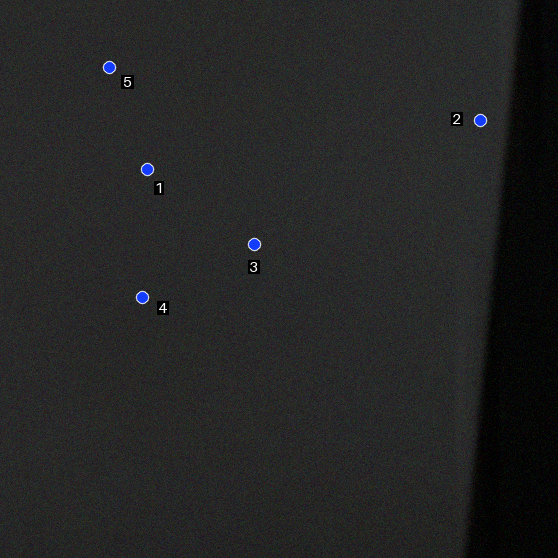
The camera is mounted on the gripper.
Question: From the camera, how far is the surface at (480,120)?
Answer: About 88 mm from the camera.

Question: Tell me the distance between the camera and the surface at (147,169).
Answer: Looks like 94 mm.

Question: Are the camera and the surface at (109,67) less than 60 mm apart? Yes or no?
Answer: No

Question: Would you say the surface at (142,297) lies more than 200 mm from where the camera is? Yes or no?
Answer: No

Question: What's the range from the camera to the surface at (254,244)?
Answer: Roughly 93 mm.

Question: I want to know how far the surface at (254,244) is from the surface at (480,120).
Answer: It's about 25 mm.

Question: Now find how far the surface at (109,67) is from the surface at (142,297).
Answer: Around 15 mm.

